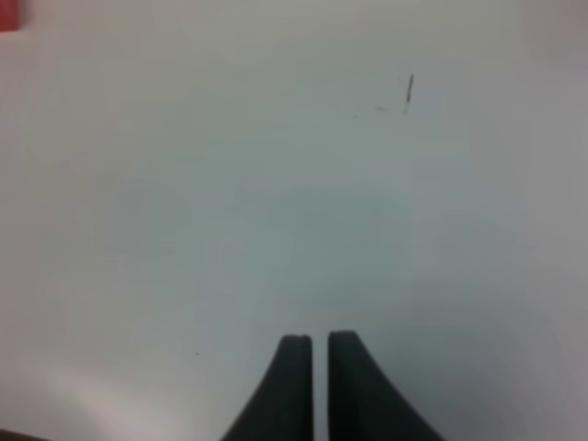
depth from camera for the spot at pixel [526, 344]
Give it in mm. Just the number.
330
How far does the camera sit from the spot at pixel [422, 96], in mm? Just the number.
378
What is the true 3D distance from the spot at pixel [234, 80] to the spot at pixel [526, 344], in mm? Just the number.
243
Tell me the distance from the viewpoint to the spot at pixel [11, 236]. Give it in mm. Just the number.
319
